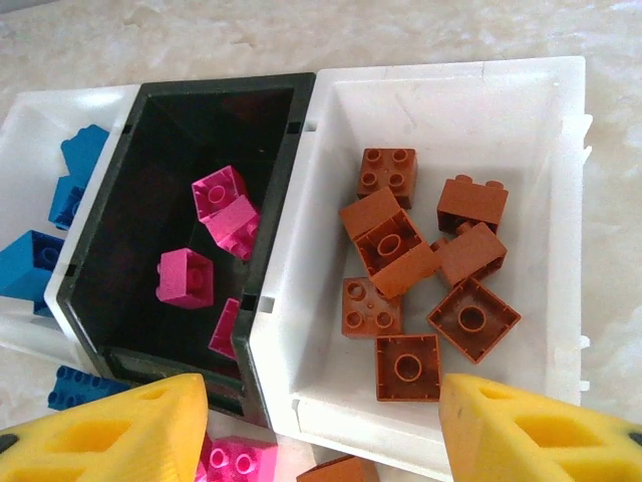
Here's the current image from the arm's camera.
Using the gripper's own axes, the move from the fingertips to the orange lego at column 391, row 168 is 42 mm right, 12 mm up and 162 mm forward.
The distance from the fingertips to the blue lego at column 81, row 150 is 273 mm.
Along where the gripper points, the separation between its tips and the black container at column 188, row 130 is 209 mm.
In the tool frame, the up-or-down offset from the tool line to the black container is 26 mm up.
